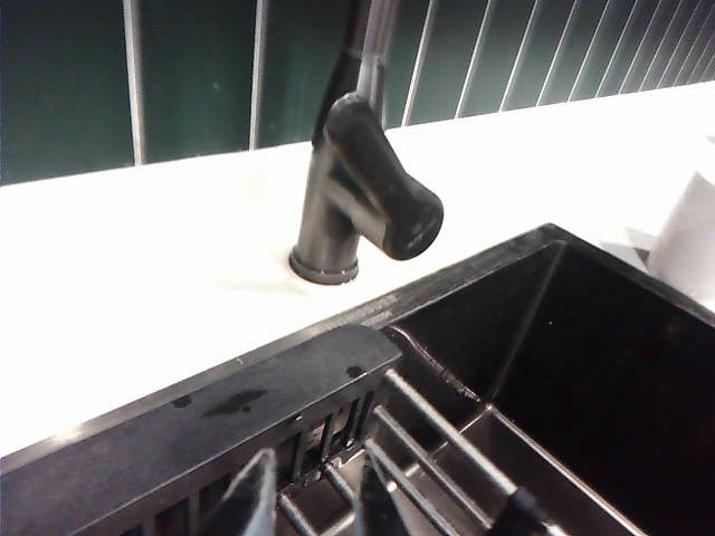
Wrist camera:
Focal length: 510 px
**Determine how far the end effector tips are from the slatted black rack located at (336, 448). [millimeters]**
214

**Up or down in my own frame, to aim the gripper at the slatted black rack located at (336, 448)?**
down

